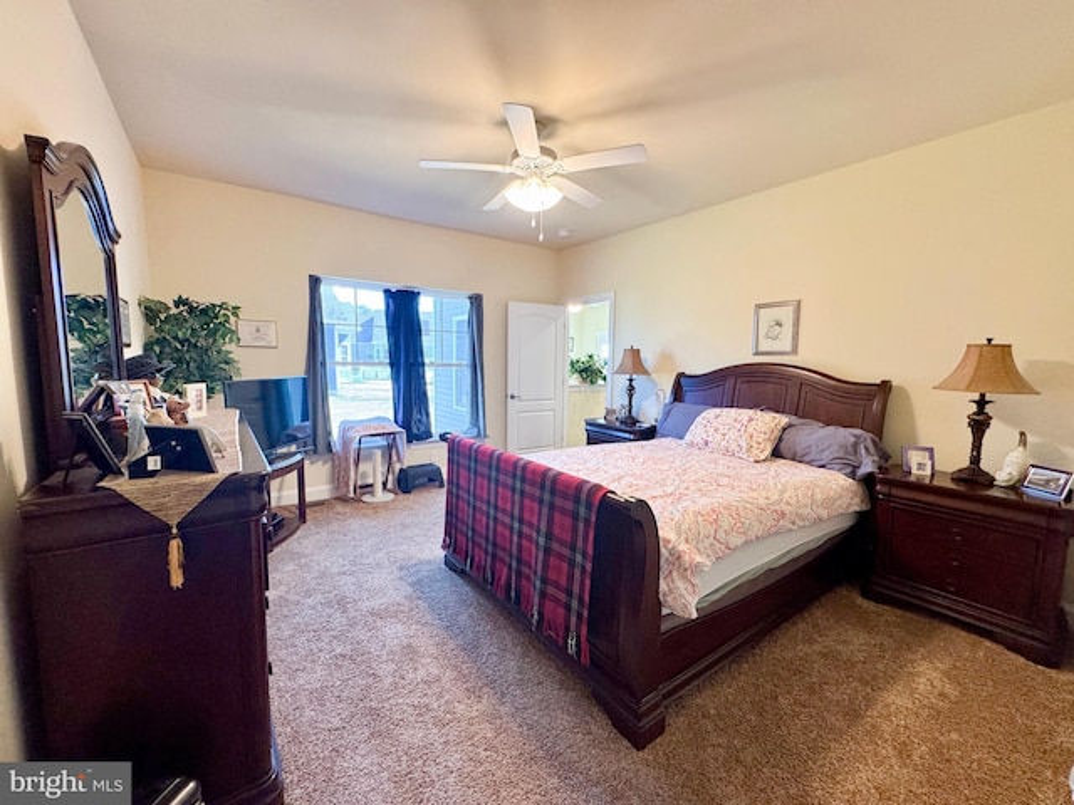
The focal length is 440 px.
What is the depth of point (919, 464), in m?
2.538
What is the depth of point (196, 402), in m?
2.333
